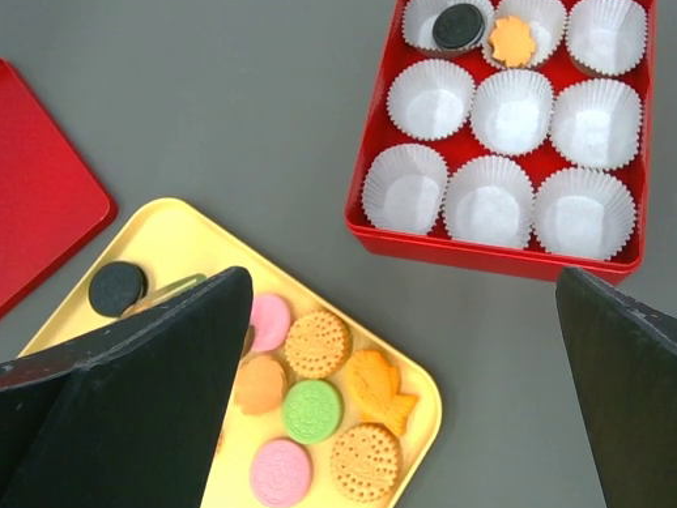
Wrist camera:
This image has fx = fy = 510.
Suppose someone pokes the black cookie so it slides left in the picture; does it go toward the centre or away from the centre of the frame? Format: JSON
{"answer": "toward the centre"}

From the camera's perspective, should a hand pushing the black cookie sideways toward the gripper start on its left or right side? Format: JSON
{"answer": "right"}

